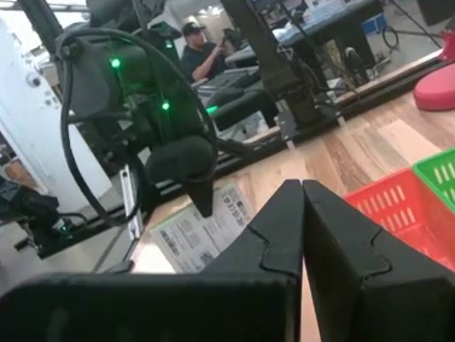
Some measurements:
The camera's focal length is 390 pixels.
**Question:** is the gripper left of the orange basket located at (396, 201)? (Y/N)
**Answer:** Y

**Question:** Does forward motion of 30 cm put the gripper's fingertips on the near side of the point level with the orange basket located at (396, 201)? (Y/N)
**Answer:** N

